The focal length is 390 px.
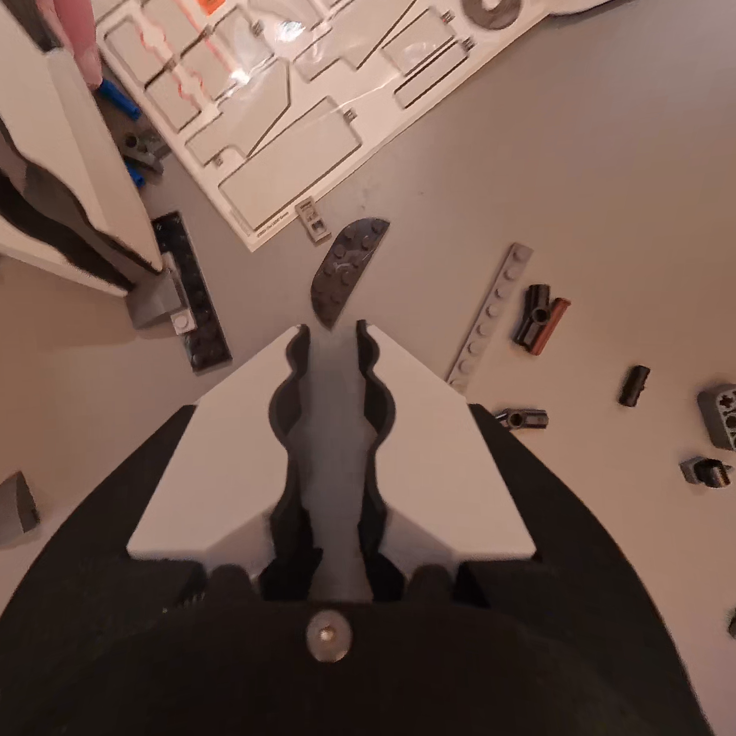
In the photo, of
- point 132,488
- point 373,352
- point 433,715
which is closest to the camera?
point 433,715

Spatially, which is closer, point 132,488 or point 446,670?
point 446,670

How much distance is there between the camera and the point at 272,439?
82 mm

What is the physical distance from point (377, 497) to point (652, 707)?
0.043 m

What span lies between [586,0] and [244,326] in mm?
184

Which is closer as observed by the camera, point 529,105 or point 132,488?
point 132,488

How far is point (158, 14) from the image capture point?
149 mm

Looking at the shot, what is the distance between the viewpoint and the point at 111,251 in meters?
0.150

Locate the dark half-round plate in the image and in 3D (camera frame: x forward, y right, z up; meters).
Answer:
(346, 273), at (0.155, -0.010, 0.037)

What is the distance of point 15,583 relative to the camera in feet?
0.495

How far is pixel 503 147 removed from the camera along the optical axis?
0.161 m

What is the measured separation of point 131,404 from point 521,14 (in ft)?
0.721

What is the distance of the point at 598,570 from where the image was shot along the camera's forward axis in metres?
0.065

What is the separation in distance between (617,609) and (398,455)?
4.0 centimetres

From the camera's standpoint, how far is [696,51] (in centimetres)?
16.4

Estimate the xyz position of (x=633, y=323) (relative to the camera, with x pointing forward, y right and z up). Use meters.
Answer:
(0.164, 0.103, 0.017)

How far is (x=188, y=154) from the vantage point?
153 millimetres

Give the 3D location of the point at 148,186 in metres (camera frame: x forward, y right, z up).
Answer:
(0.154, -0.092, 0.075)
